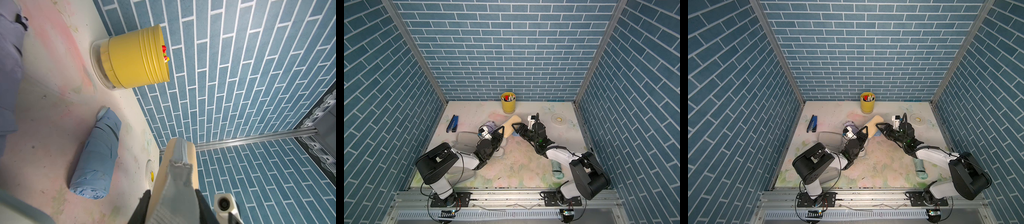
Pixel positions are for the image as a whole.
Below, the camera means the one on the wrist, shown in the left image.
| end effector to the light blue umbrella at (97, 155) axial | 92 mm. |
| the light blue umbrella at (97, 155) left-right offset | 118 mm left. |
